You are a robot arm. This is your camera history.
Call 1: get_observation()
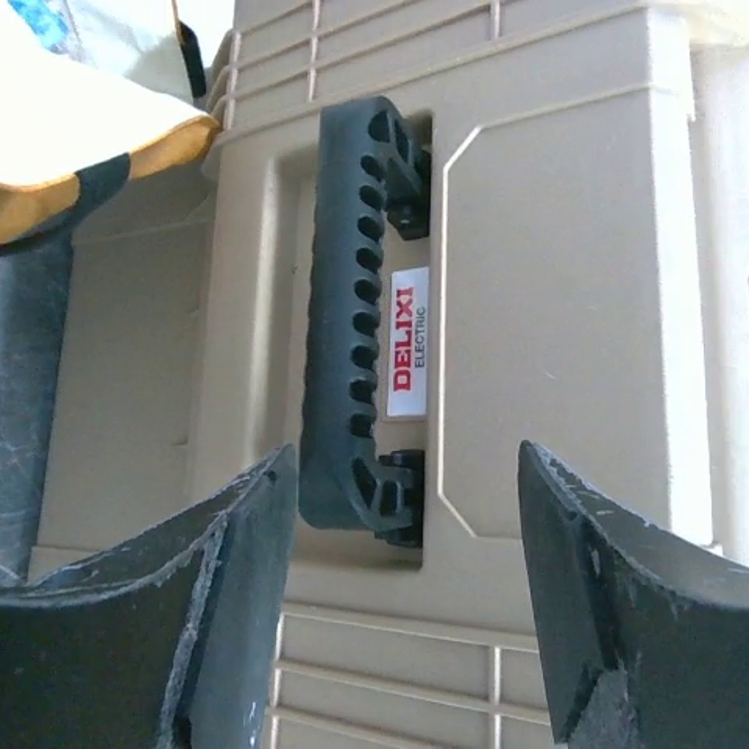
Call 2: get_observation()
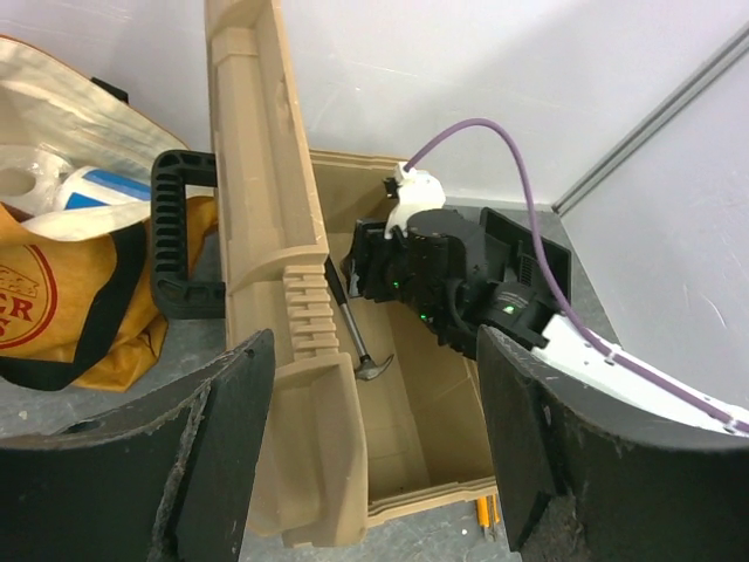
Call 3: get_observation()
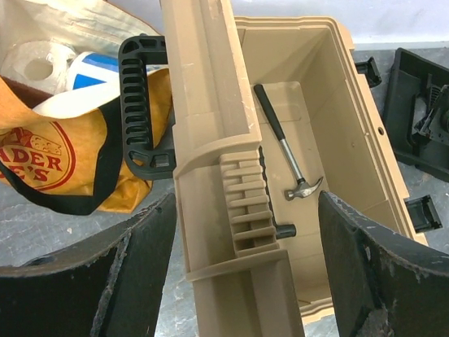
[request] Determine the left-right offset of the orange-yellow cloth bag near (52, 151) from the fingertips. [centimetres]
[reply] The sideways correction needed to align the end effector with the orange-yellow cloth bag near (52, 151) is 26 cm left.
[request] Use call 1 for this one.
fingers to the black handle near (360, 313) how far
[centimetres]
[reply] Measured from the fingertips, the black handle near (360, 313) is 5 cm away.
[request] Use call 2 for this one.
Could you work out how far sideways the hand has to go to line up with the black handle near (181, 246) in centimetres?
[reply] The lateral shift required before the jaws line up with the black handle near (181, 246) is 14 cm left.
